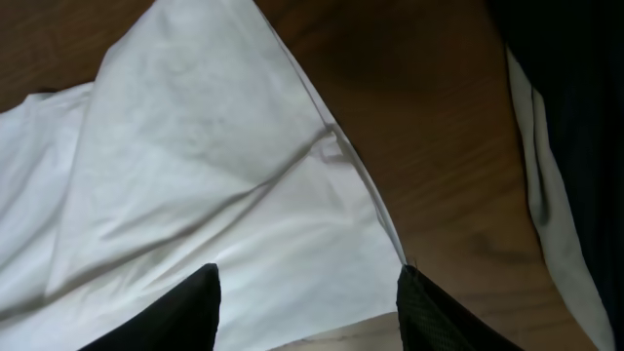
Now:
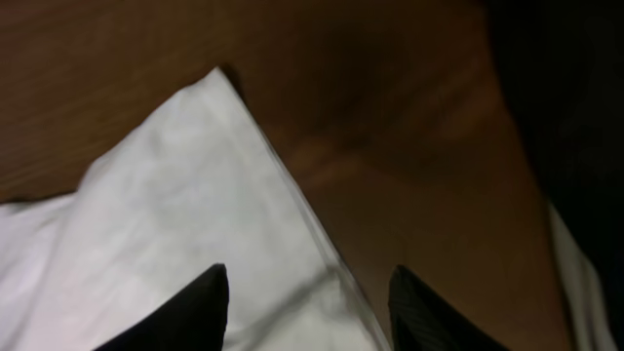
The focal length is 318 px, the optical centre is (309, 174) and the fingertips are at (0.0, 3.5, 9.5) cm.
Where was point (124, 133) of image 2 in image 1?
[134, 17]
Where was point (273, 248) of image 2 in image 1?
[277, 114]
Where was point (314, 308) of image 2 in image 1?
[314, 158]
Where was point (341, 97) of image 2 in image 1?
out of view
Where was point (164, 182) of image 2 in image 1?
[175, 62]
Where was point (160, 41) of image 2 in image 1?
out of view
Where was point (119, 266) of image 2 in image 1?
[141, 139]
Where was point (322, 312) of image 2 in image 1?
[321, 161]
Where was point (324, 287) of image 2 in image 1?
[323, 142]
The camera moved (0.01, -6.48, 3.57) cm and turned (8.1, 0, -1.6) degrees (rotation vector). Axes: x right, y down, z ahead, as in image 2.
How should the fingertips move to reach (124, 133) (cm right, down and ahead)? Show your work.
Match in image 1: (134, 17)
Lens distortion: small
Corrected for the turn = (134, 17) rotated by (-8.1, 0, 1.6) degrees = (148, 65)
Shift in y = 65 - 133 = -68 px
Pixels from centre = 65 - 174 = -109 px
Depth = (focal length * move down - pixels from centre * move ahead) / shift = (318 * (-6.48) - (-109) * 3.57) / (-68) = (-2060.64 - (-389.13)) / (-68) = -1671.51 / (-68) = 24.6 cm
Right of the camera ~ -14.5 cm
Down from the camera ~ -3.2 cm
Offset = (right, down, depth) - fingertips = (-14.5, -3.2, 24.6) - (0.0, 3.5, 9.5) = (-14.5, -6.7, 15.1) cm
Would closing now pinch that exact spot? no
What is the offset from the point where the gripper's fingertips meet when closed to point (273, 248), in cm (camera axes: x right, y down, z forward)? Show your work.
Match in image 1: (277, 114)
Lens distortion: small
Corrected for the turn = (277, 114) rotated by (-8.1, 0, 1.6) degrees = (279, 159)
Shift in y = 159 - 248 = -89 px
Pixels from centre = 159 - 174 = -15 px
Depth = (focal length * move down - pixels from centre * move ahead) / shift = (318 * (-6.48) - (-15) * 3.57) / (-89) = (-2060.64 - (-53.55)) / (-89) = -2007.09 / (-89) = 22.6 cm
Right of the camera = (x - centre x) * depth / focal length = (273 - 309) * 22.6 / 318 = -2.6 cm
Down from the camera = (y - centre y) * depth / focal length = (248 - 174) * 22.6 / 318 = 5.3 cm
Offset = (right, down, depth) - fingertips = (-2.6, 5.3, 22.6) - (0.0, 3.5, 9.5) = (-2.6, 1.8, 13.1) cm
Would closing now pinch that exact spot? no
